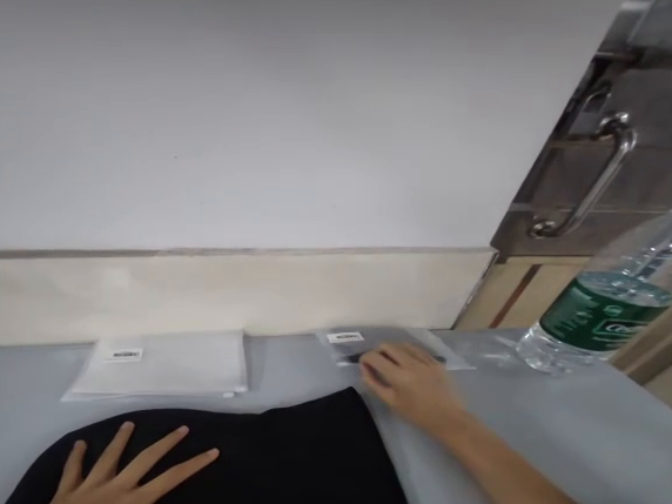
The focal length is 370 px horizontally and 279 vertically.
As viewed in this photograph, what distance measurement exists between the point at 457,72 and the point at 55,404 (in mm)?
710

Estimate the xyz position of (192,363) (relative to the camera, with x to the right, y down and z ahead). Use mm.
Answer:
(-192, 195, 449)

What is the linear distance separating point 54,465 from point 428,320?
0.55 metres

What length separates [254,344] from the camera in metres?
0.53

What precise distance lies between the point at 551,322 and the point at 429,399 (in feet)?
0.84

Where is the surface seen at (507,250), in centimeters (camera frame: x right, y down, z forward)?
(39.4, 0.6, 94.9)

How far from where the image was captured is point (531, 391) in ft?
1.66

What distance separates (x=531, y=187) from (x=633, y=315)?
1.185 feet

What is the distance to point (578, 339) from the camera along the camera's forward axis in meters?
0.51

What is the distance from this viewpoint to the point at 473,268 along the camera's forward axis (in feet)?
1.84

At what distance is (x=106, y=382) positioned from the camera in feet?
1.32

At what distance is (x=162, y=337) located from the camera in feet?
1.61

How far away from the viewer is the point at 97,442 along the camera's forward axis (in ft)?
1.02

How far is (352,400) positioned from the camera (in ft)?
1.36

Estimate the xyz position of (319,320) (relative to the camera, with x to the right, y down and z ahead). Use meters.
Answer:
(-0.027, 0.142, 0.566)

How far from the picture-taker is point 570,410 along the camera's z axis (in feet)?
1.59
